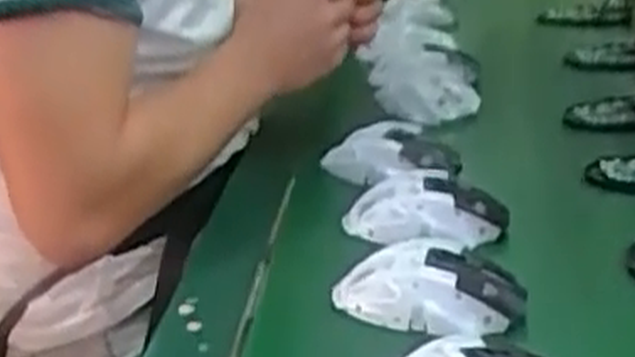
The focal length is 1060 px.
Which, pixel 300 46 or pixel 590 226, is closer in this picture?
pixel 590 226

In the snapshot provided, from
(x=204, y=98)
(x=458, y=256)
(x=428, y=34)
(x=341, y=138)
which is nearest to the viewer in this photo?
(x=458, y=256)

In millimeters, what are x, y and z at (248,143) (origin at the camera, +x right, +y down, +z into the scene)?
(-61, -31, 944)

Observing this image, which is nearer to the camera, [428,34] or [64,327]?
[64,327]

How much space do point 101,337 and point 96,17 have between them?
0.295 metres

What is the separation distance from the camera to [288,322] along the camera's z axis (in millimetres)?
682

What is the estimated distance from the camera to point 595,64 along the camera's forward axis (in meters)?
1.188

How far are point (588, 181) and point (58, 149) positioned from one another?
16.26 inches

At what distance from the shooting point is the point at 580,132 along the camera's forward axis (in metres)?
0.987

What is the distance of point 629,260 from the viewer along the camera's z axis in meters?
0.714

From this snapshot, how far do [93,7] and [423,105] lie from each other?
0.410 m

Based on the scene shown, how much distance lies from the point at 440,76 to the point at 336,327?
432mm

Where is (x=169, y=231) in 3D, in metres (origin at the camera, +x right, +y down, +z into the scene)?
(-0.123, 0.044, 0.877)

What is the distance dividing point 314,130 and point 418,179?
0.478ft

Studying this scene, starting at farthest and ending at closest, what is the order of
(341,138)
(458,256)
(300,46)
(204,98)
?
(300,46) → (341,138) → (204,98) → (458,256)

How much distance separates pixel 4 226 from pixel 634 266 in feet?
1.577

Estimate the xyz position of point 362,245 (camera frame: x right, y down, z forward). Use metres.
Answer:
(0.033, 0.048, 0.760)

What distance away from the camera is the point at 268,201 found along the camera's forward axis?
0.863 metres

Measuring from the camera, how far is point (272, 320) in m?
0.690

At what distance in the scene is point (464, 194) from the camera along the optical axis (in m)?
0.768

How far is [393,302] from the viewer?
635 millimetres

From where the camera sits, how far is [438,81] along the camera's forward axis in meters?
1.022

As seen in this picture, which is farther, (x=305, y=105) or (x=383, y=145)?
(x=305, y=105)
